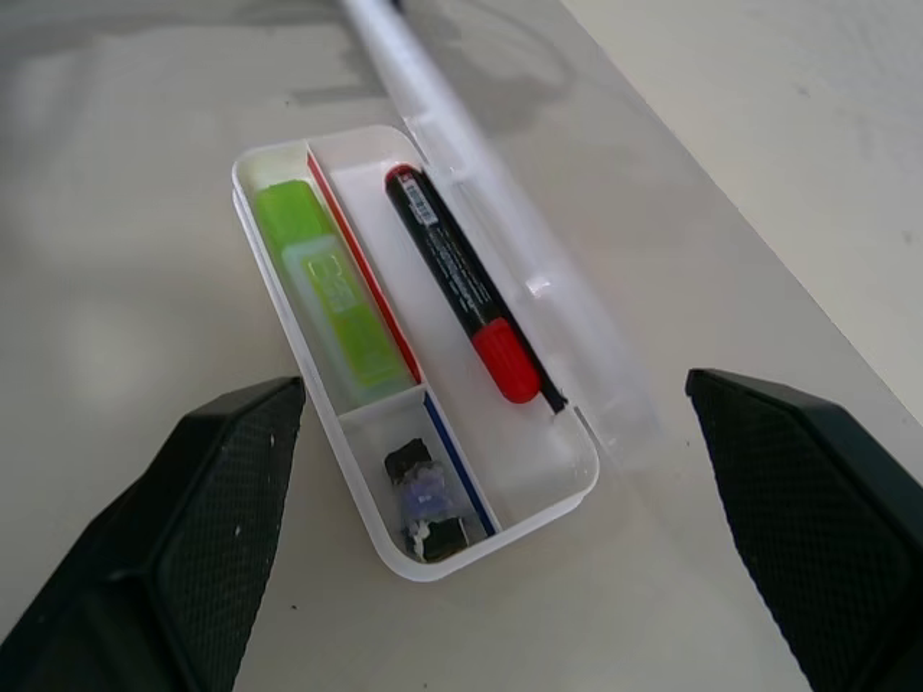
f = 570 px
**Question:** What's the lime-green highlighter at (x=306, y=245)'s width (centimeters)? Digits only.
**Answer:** 2.7

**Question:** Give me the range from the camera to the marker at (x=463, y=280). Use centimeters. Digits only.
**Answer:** 24.7

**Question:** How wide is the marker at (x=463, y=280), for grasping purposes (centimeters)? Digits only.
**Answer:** 2.0

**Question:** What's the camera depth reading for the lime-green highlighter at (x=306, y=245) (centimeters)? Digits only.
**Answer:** 24.0

